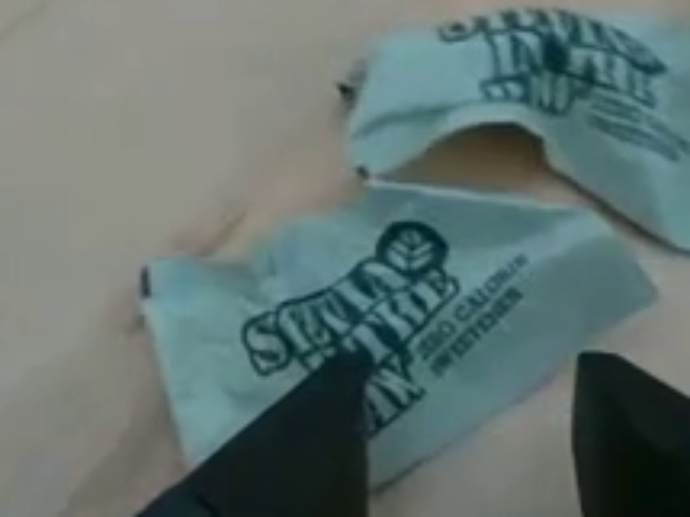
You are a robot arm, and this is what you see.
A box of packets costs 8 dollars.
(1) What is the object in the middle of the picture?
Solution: A sweetener packet
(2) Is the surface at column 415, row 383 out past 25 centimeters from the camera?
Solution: No.
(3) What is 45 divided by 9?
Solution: 45 divided by 9 is 5.
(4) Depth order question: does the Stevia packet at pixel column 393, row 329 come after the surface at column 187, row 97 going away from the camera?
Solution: No.
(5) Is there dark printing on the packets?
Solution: Yes, the packets have dark printing on them.
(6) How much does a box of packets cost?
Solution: 8 dollars
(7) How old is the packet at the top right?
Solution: The photo doesn't show how old it is.
